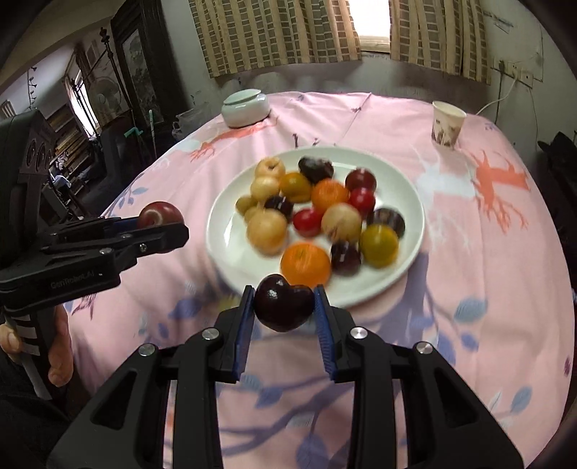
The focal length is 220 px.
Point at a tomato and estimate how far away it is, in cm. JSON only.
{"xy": [361, 199], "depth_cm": 23.2}
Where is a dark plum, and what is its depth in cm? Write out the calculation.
Pixel: (283, 306)
Opposite edges: (255, 293), (309, 316)
Size in the image = sqrt((309 - 255)^2 + (316 - 293)^2) = 59 px
Actual size: about 3.2 cm
Distance = focal length * actual size / size in the image = 220 * 3.2 / 59 = 11.9 cm
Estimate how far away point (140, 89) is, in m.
1.180
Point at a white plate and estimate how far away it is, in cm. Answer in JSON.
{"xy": [241, 266], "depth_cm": 23.9}
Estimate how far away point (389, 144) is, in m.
0.363
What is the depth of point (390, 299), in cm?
18.6
